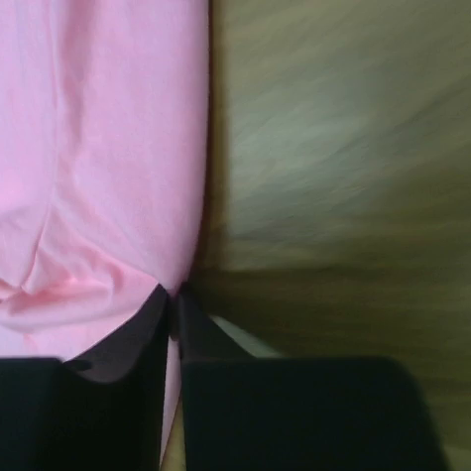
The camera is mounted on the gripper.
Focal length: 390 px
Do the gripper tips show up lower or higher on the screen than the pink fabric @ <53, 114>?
lower
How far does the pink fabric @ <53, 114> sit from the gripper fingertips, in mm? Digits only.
89
